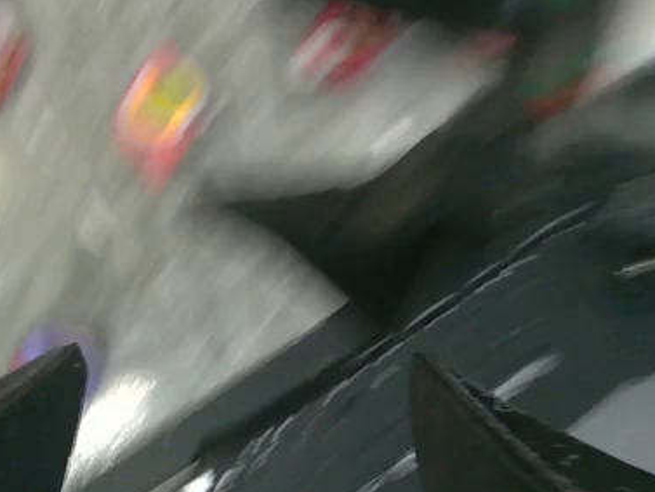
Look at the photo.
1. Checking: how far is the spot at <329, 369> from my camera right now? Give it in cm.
Close to 40.4 cm.
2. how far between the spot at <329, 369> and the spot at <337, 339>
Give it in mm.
That's roughly 18 mm.
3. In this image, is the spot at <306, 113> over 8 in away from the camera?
yes
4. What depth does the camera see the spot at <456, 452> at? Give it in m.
0.108 m from the camera.
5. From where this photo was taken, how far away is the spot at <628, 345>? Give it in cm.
46.8 cm from the camera.
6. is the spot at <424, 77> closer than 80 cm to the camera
yes
